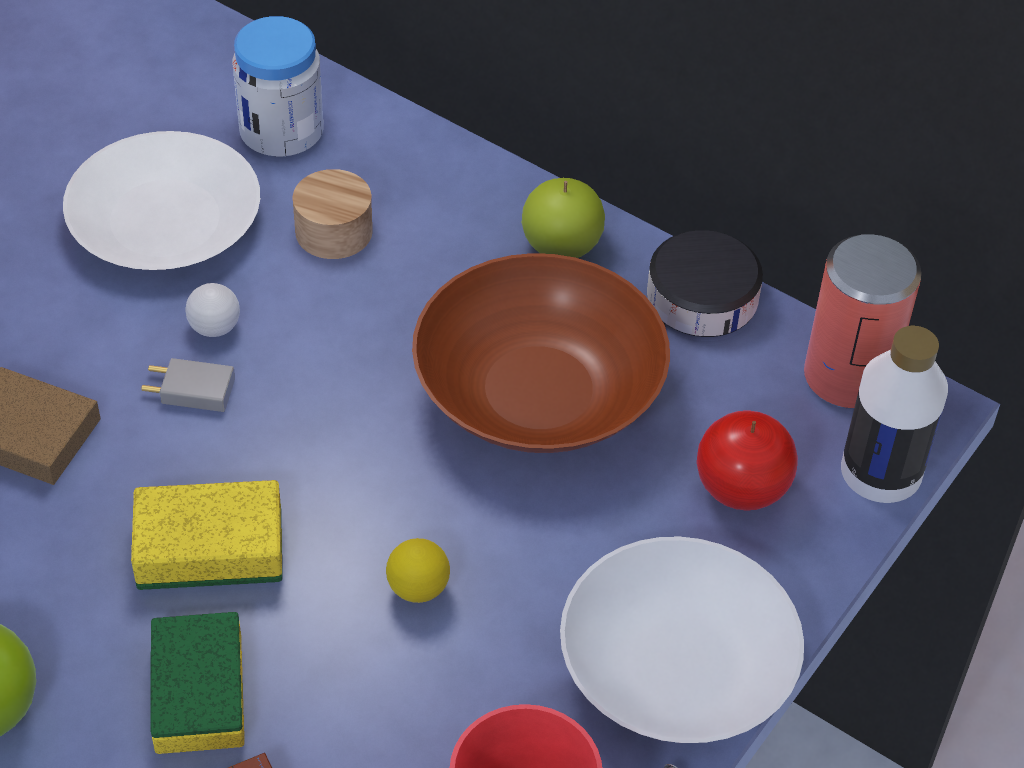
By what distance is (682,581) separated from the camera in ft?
4.529

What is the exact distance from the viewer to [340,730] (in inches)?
51.73

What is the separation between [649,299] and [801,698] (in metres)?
0.821

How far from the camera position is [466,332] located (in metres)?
1.511

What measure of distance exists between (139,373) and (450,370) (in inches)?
8.98

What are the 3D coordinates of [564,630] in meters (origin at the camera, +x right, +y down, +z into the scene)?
(0.034, 0.160, 1.328)

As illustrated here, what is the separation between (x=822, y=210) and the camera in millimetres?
1729

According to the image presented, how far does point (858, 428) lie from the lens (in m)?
1.408

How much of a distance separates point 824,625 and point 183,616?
425mm

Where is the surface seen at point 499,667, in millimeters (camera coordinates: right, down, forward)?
(-8, 186, 1347)

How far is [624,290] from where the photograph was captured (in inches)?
59.33

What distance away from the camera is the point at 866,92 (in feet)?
5.296

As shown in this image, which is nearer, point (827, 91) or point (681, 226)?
point (827, 91)

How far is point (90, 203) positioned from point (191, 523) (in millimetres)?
338

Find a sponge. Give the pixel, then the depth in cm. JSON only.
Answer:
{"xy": [207, 535], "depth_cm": 136.9}

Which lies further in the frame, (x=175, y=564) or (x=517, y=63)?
(x=517, y=63)

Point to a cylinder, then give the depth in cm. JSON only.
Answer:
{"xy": [332, 214], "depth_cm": 155.7}

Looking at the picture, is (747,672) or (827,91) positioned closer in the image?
(747,672)

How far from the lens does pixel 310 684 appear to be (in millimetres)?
1335
